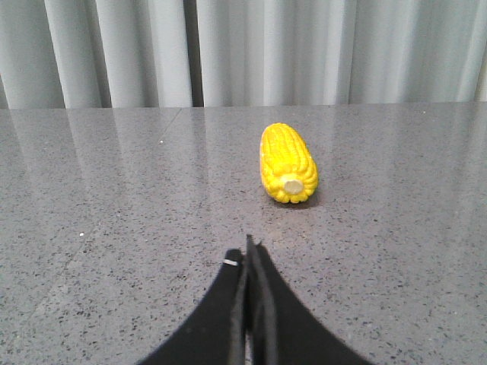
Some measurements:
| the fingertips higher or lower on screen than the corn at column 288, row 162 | Lower |
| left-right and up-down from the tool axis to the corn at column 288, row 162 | Right 37 mm, down 35 mm |
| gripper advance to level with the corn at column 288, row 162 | 214 mm |
